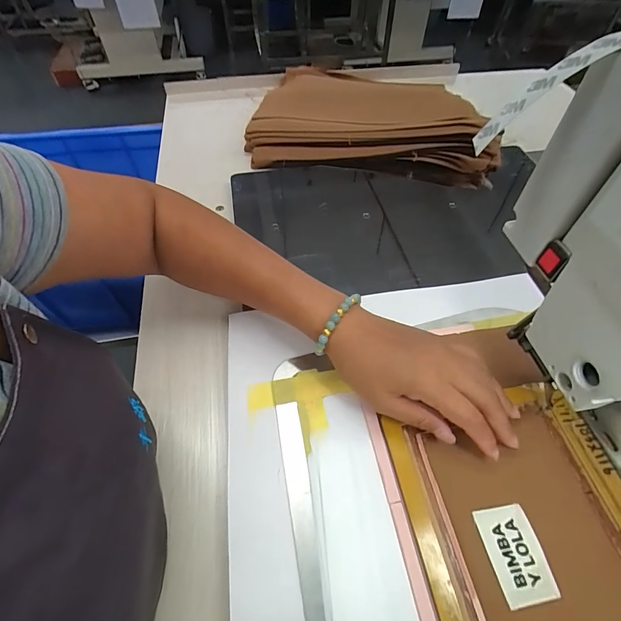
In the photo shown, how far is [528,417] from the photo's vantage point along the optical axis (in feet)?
1.04

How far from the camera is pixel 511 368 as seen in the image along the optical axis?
34.7 centimetres

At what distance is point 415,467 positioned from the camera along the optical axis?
294 millimetres

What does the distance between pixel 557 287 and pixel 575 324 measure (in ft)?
0.09

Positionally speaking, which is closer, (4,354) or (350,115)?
(4,354)

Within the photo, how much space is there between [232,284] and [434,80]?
0.72 meters

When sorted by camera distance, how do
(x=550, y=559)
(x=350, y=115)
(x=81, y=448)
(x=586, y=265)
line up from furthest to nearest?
(x=350, y=115) > (x=550, y=559) > (x=586, y=265) > (x=81, y=448)

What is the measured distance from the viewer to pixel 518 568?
0.25m

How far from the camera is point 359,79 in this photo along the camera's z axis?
2.392 feet

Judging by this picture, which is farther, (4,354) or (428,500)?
(428,500)

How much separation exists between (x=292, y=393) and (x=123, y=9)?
9.043 ft

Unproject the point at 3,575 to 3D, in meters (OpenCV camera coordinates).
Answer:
(-0.130, 0.112, 0.154)

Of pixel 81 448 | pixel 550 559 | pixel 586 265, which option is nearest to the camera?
pixel 81 448

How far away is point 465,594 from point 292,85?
76.2 cm

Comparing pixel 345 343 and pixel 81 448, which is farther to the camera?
pixel 345 343

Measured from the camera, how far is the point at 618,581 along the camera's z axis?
25.4 cm

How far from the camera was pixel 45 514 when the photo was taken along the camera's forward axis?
6.72 inches

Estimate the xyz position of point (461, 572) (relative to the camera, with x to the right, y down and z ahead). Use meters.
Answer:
(0.105, 0.182, 0.254)

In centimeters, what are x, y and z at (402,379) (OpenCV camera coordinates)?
(6.9, 5.2, 27.4)

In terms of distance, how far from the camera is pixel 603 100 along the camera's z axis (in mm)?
191

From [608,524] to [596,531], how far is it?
0.038 feet

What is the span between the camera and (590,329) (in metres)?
0.22

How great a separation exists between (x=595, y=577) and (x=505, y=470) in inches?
3.21
